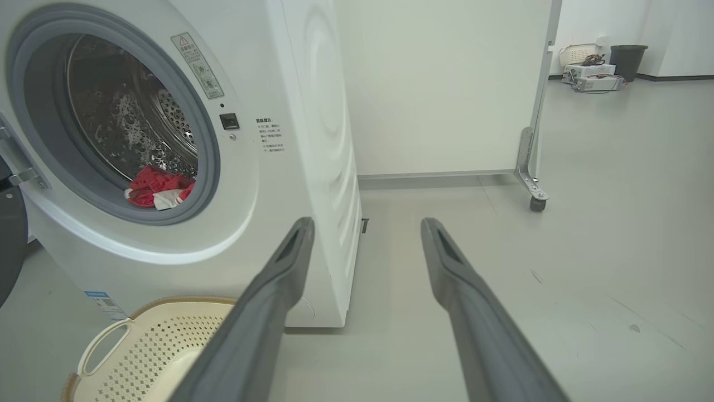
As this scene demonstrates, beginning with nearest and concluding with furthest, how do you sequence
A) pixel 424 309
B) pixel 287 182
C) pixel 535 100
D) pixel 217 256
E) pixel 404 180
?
pixel 287 182 < pixel 217 256 < pixel 424 309 < pixel 535 100 < pixel 404 180

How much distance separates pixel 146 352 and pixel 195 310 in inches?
4.98

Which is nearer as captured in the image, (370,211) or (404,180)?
(370,211)

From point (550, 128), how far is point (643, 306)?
1395 millimetres

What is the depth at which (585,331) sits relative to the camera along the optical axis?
0.554 m

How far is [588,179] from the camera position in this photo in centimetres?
105.6

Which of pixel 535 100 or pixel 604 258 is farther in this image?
pixel 535 100

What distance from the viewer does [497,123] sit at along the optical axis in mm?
940

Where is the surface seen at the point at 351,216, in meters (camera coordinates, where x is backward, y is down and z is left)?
(-0.756, -0.013, 0.010)

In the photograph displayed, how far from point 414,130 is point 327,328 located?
0.728 m

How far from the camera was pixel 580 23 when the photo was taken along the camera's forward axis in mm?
2576

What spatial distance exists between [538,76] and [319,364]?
1050 millimetres

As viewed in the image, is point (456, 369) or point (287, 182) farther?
point (456, 369)

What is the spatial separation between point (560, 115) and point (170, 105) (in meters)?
2.251

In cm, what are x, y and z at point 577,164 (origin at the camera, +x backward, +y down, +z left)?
(-117.3, -24.9, -98.6)

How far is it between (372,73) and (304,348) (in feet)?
2.768

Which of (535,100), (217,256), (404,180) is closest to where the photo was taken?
(217,256)

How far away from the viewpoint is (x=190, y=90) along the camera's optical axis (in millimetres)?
365

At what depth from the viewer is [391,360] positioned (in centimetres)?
55.9

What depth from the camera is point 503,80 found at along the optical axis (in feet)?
2.847

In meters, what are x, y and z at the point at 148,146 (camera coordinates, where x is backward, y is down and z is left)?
(-0.738, -0.205, 0.564)

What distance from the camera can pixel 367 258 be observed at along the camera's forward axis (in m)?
0.831

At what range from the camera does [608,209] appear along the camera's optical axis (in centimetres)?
88.2
